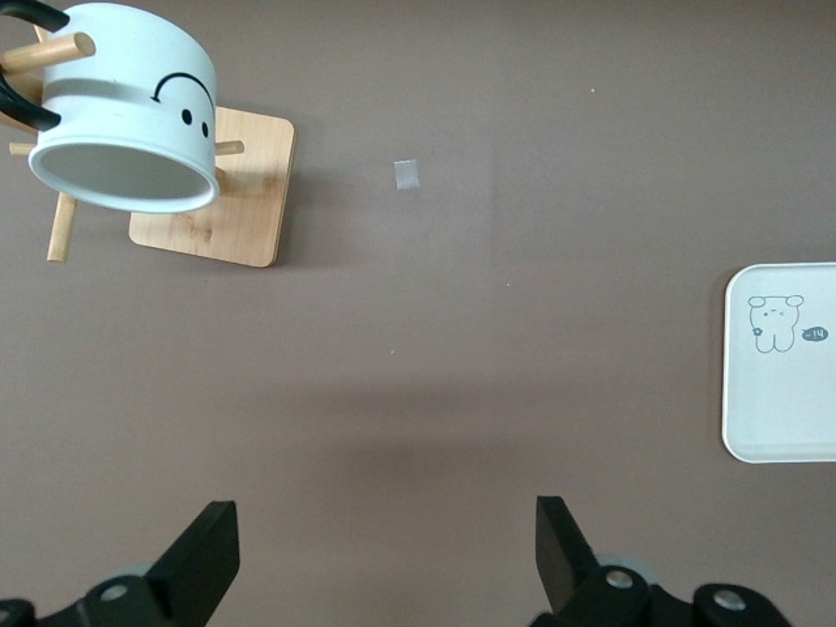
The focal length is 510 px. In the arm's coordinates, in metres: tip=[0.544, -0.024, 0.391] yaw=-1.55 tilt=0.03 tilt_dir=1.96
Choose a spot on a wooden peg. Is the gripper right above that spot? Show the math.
Wooden peg: pixel (65, 212)
Going straight down, the gripper lands at: (424, 339)
Error right in the picture ≈ -0.220 m
Error up in the picture ≈ 0.119 m
Picture right, in the arm's axes = (cos(yaw), sin(yaw)) = (cos(-1.55), sin(-1.55)) = (0.021, -1.000)
Picture up, in the arm's axes = (-sin(yaw), cos(yaw)) = (1.000, 0.021)
Move = error right × picture right + error up × picture up = -0.220 × (0.021, -1.000) + 0.119 × (1.000, 0.021) = (0.114, 0.222) m
Target = tip + move = (0.544, -0.024) + (0.114, 0.222) = (0.658, 0.198) m
Length of the move = √(0.114² + 0.222²) = 0.250 m
Lined up (within 0.02 m)? 0.250 ≥ 0.02, so no
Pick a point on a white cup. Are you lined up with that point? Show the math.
White cup: pixel (144, 71)
Going straight down, the gripper lands at: (424, 339)
Error right in the picture ≈ -0.137 m
Error up in the picture ≈ 0.185 m
Picture right, in the arm's axes = (cos(yaw), sin(yaw)) = (cos(-1.55), sin(-1.55)) = (0.021, -1.000)
Picture up, in the arm's axes = (-sin(yaw), cos(yaw)) = (1.000, 0.021)
Move = error right × picture right + error up × picture up = -0.137 × (0.021, -1.000) + 0.185 × (1.000, 0.021) = (0.182, 0.141) m
Target = tip + move = (0.544, -0.024) + (0.182, 0.141) = (0.726, 0.117) m
Length of the move = √(0.182² + 0.141²) = 0.230 m
Lined up (within 0.02 m)? 0.230 ≥ 0.02, so no
